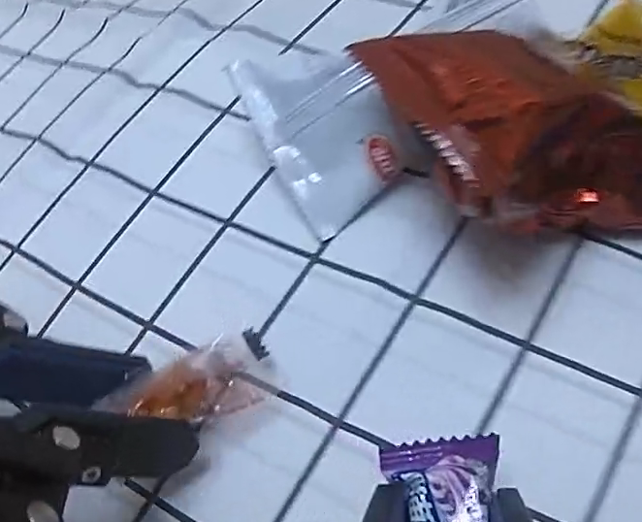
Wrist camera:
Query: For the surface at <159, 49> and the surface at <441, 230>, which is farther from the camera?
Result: The surface at <159, 49> is the farther one.
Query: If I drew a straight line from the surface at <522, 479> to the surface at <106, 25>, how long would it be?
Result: ~0.302 m
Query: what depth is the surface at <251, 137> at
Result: Depth: 0.282 m.
